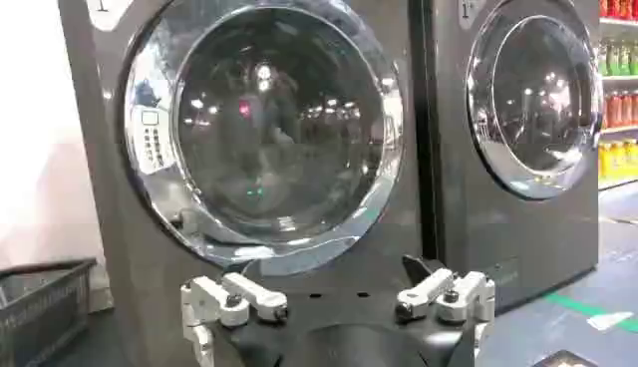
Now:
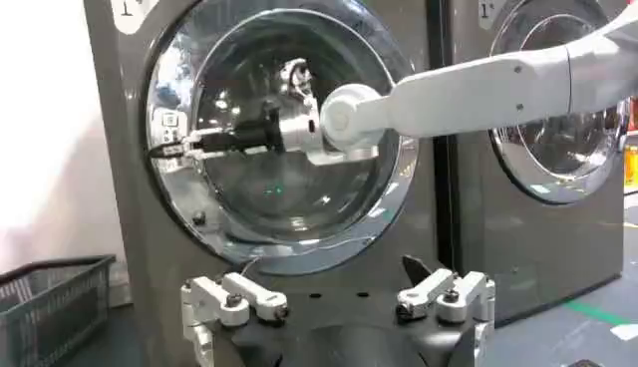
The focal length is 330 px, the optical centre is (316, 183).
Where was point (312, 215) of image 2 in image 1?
[297, 216]
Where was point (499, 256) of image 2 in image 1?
[482, 252]
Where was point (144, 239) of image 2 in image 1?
[124, 242]
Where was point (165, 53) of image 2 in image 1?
[144, 49]
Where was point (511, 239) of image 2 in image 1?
[494, 235]
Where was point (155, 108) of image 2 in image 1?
[133, 106]
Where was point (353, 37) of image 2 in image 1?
[336, 35]
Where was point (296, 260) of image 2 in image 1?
[281, 261]
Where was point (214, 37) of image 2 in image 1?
[195, 32]
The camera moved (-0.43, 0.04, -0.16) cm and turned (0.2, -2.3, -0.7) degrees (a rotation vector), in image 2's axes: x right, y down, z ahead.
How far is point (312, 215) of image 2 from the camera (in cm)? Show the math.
Match in image 1: (297, 216)
Lens distortion: small
Corrected for the turn = (297, 216) rotated by (-0.2, 2.3, 0.7) degrees = (310, 217)
Parallax in x = 310 - 312 = -2 px, too small to triangulate
Depth by eye ≈ 69.0 cm
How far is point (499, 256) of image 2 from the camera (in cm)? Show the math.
Match in image 1: (482, 252)
Lens distortion: small
Corrected for the turn = (482, 252) rotated by (-0.2, 2.3, 0.7) degrees = (498, 257)
Parallax in x = 498 - 499 = -1 px, too small to triangulate
Depth by eye ≈ 85.4 cm
